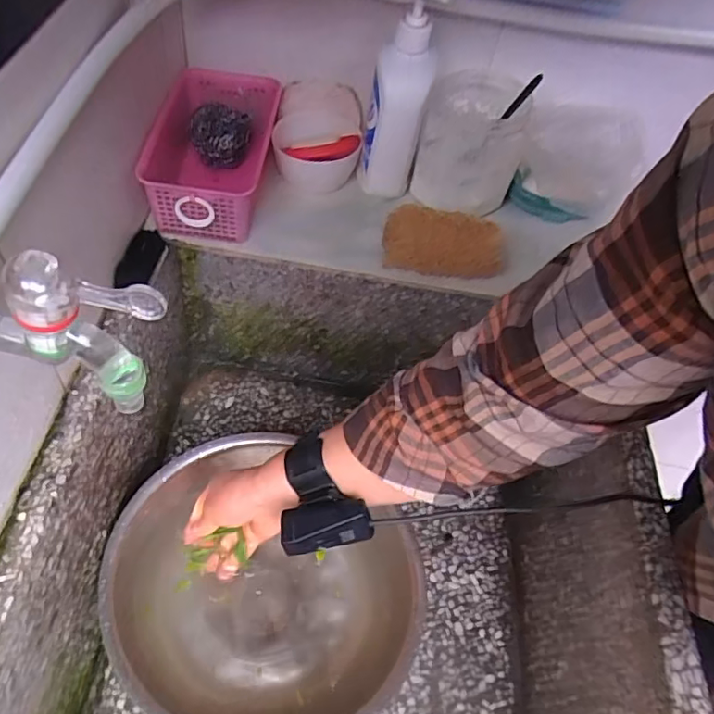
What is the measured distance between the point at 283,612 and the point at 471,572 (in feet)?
0.70

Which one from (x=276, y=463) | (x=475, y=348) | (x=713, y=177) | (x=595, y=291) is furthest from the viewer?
(x=276, y=463)

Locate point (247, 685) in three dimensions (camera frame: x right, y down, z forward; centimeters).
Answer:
(-10.2, 30.7, 48.1)

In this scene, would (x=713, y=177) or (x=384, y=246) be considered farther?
(x=384, y=246)

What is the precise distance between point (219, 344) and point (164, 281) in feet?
0.49

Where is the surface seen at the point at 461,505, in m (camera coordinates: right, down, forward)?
(0.077, 0.114, 0.422)

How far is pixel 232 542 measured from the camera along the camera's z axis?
0.54 m

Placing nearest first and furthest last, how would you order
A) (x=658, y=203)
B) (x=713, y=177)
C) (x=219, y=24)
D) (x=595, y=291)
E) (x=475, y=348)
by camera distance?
1. (x=713, y=177)
2. (x=658, y=203)
3. (x=595, y=291)
4. (x=475, y=348)
5. (x=219, y=24)

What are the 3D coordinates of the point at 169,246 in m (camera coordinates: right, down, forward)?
(-0.192, -0.109, 0.557)

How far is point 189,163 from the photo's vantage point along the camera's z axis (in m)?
0.61

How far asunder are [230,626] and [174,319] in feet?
1.08

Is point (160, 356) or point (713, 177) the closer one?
point (713, 177)

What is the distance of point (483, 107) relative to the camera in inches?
25.43

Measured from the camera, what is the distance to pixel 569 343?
0.31 metres

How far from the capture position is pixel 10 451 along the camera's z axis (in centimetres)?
36.4

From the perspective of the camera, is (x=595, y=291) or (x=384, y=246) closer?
(x=595, y=291)

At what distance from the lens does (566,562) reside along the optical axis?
0.53 m

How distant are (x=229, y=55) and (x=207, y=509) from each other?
0.45 meters

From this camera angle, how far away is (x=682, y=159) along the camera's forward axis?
26.0 centimetres

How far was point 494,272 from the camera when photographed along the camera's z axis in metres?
0.58

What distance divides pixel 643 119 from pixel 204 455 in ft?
1.75

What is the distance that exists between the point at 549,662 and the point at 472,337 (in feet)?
1.10

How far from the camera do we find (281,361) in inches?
28.22
